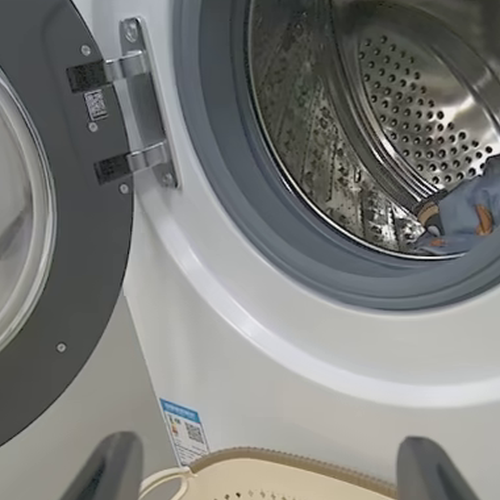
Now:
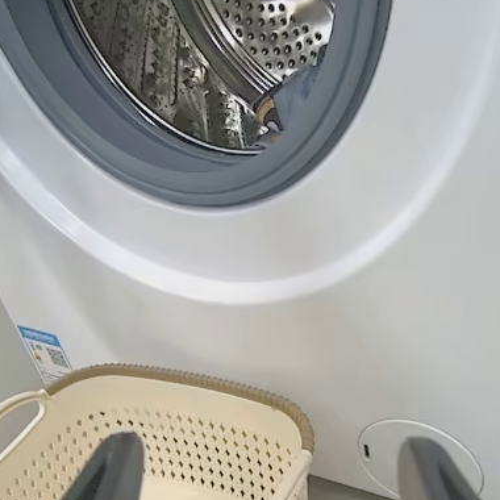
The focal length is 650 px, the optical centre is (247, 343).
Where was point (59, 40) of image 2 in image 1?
[246, 142]
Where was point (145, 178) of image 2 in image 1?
[316, 275]
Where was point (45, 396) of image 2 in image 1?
[188, 474]
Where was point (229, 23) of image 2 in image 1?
[384, 126]
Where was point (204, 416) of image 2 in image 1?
out of view
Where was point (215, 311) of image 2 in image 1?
[372, 408]
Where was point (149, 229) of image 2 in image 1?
[312, 323]
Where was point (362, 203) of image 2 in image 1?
out of view
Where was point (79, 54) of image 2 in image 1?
[261, 156]
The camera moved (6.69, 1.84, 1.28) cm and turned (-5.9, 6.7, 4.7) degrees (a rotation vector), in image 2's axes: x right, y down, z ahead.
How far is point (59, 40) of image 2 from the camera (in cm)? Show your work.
In image 1: (246, 142)
Lens distortion: small
With the camera's turn undone = (246, 142) rotated by (5.9, -6.7, -4.7) degrees = (148, 68)
Disparity in x = 148 - 59 = 89 px
Pixels from centre = 148 - 247 = -99 px
Depth = (focal length * move right - pixels from centre * move ahead) / disparity = (650 * 6.69 - (-99) * 1.28) / 89 = (4348.5 - (-126.72)) / 89 = 4475.22 / 89 = 50.3 cm
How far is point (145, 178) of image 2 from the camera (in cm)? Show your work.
In image 1: (316, 275)
Lens distortion: small
With the camera's turn undone = (316, 275) rotated by (5.9, -6.7, -4.7) degrees = (232, 204)
Disparity in x = 232 - 145 = 87 px
Pixels from centre = 232 - 247 = -15 px
Depth = (focal length * move right - pixels from centre * move ahead) / disparity = (650 * 6.69 - (-15) * 1.28) / 87 = (4348.5 - (-19.2)) / 87 = 4367.7 / 87 = 50.2 cm
